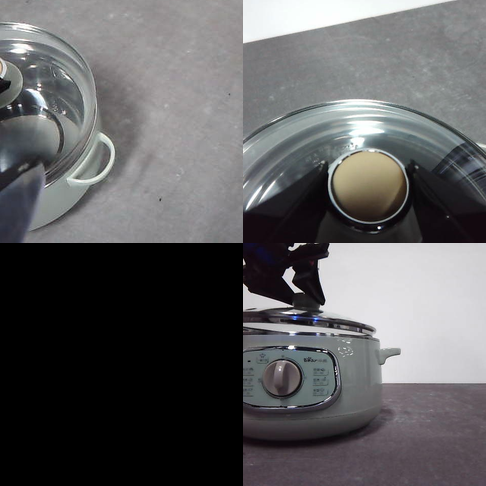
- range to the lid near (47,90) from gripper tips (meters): 0.420
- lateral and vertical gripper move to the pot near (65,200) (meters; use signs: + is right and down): -0.108, +0.208
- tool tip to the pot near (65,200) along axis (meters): 0.243
